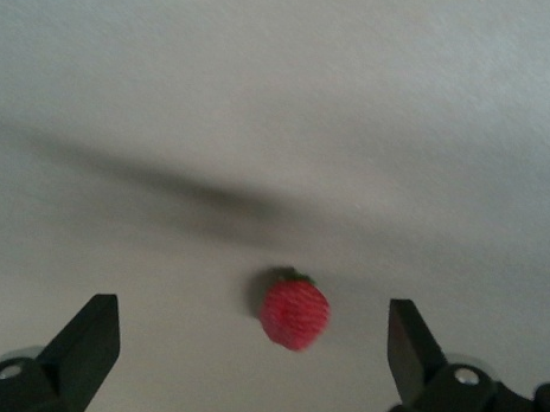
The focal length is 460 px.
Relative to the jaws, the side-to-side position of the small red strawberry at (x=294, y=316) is 1.5 centimeters to the right.
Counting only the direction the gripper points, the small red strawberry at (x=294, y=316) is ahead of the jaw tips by 4.1 centimeters.
